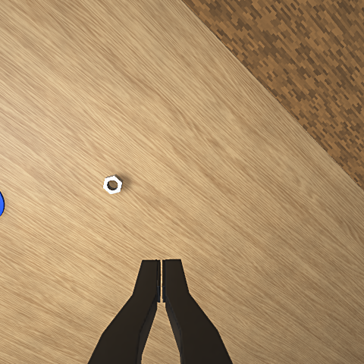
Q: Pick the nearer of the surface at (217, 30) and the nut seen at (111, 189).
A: nut seen at (111, 189)
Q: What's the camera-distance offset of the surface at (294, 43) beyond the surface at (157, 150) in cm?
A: 84.9
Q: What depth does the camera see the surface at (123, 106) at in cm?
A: 37.0
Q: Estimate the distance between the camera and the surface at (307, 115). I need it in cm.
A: 137.1
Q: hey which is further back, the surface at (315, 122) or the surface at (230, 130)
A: surface at (315, 122)
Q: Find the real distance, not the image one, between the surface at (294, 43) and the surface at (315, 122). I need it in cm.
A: 48.2
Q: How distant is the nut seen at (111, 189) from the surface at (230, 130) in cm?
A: 25.3
